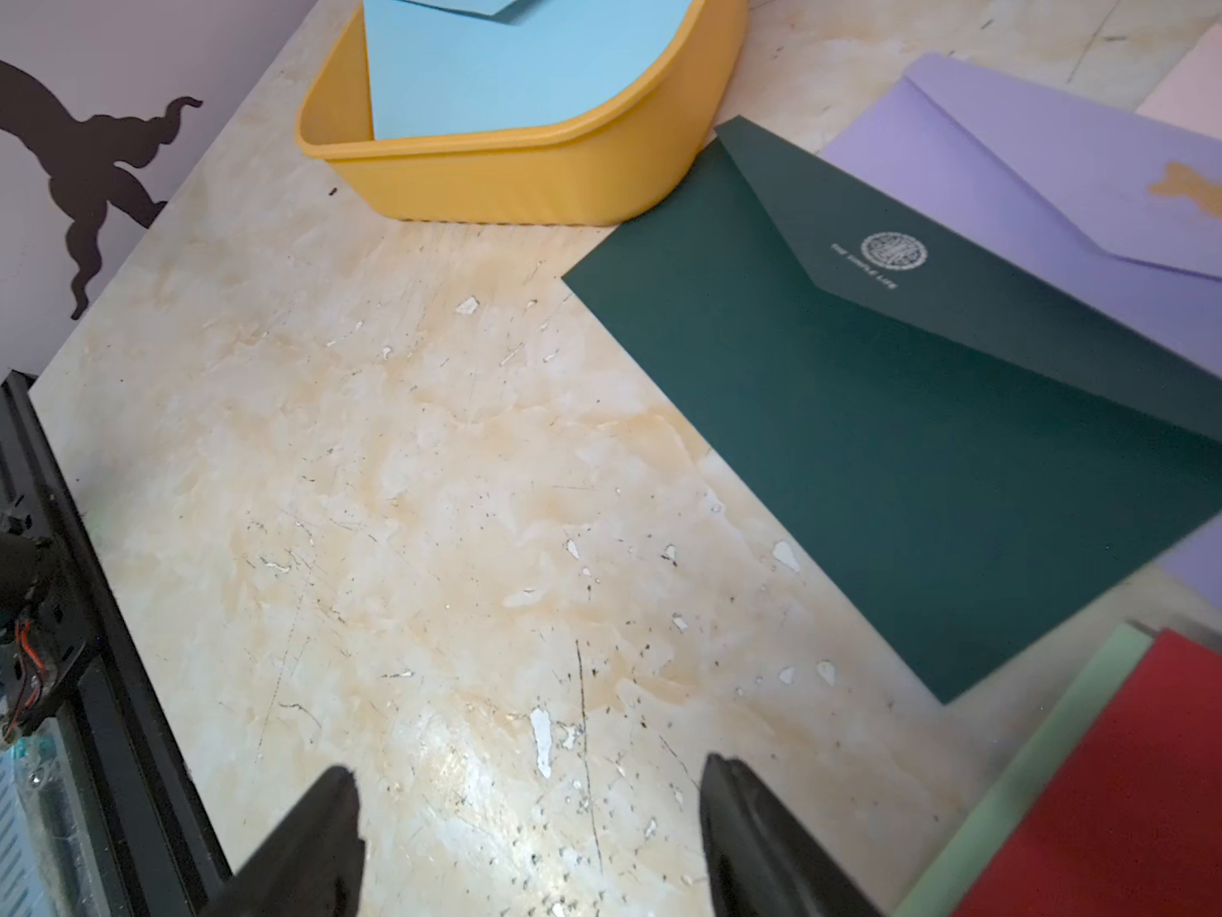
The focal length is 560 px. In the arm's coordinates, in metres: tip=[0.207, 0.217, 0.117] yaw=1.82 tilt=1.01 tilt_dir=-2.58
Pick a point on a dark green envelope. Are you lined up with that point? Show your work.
Dark green envelope: at (977, 445)
Spot straight below the gripper: (676, 789)
Offset right in the image ≈ 0.107 m
Offset up in the image ≈ 0.091 m
Image right, in the arm's axes = (cos(yaw), sin(yaw)) = (cos(1.82), sin(1.82)) = (-0.247, 0.969)
Image up, in the arm's axes = (-sin(yaw), cos(yaw)) = (-0.969, -0.247)
Move = offset right × image right + offset up × image up = 0.107 × (-0.247, 0.969) + 0.091 × (-0.969, -0.247) = (-0.115, 0.081) m
Target = tip + move = (0.207, 0.217) + (-0.115, 0.081) = (0.092, 0.298) m
Distance to move = √((-0.115)² + 0.081²) = 0.141 m
Lined up (within 0.02 m)? 0.141 ≥ 0.02, so no
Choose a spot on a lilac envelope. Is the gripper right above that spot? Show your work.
Lilac envelope: at (1176, 228)
Spot straight below the gripper: (676, 789)
Offset right in the image ≈ 0.171 m
Offset up in the image ≈ 0.143 m
Image right, in the arm's axes = (cos(yaw), sin(yaw)) = (cos(1.82), sin(1.82)) = (-0.247, 0.969)
Image up, in the arm's axes = (-sin(yaw), cos(yaw)) = (-0.969, -0.247)
Move = offset right × image right + offset up × image up = 0.171 × (-0.247, 0.969) + 0.143 × (-0.969, -0.247) = (-0.181, 0.130) m
Target = tip + move = (0.207, 0.217) + (-0.181, 0.130) = (0.026, 0.347) m
Distance to move = √((-0.181)² + 0.130²) = 0.223 m
Lined up (within 0.02 m)? 0.223 ≥ 0.02, so no
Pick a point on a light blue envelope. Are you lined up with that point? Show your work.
Light blue envelope: at (476, 66)
Spot straight below the gripper: (676, 789)
Offset right in the image ≈ -0.060 m
Offset up in the image ≈ 0.328 m
Image right, in the arm's axes = (cos(yaw), sin(yaw)) = (cos(1.82), sin(1.82)) = (-0.247, 0.969)
Image up, in the arm's axes = (-sin(yaw), cos(yaw)) = (-0.969, -0.247)
Move = offset right × image right + offset up × image up = -0.060 × (-0.247, 0.969) + 0.328 × (-0.969, -0.247) = (-0.303, -0.139) m
Target = tip + move = (0.207, 0.217) + (-0.303, -0.139) = (-0.096, 0.078) m
Distance to move = √((-0.303)² + (-0.139)²) = 0.333 m
Lined up (within 0.02 m)? 0.333 ≥ 0.02, so no
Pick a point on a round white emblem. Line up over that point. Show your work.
Round white emblem: at (895, 252)
Spot straight below the gripper: (676, 789)
Offset right in the image ≈ 0.101 m
Offset up in the image ≈ 0.161 m
Image right, in the arm's axes = (cos(yaw), sin(yaw)) = (cos(1.82), sin(1.82)) = (-0.247, 0.969)
Image up, in the arm's axes = (-sin(yaw), cos(yaw)) = (-0.969, -0.247)
Move = offset right × image right + offset up × image up = 0.101 × (-0.247, 0.969) + 0.161 × (-0.969, -0.247) = (-0.181, 0.058) m
Target = tip + move = (0.207, 0.217) + (-0.181, 0.058) = (0.026, 0.275) m
Distance to move = √((-0.181)² + 0.058²) = 0.190 m
Lined up already (within 0.02 m)? 0.190 ≥ 0.02, so no
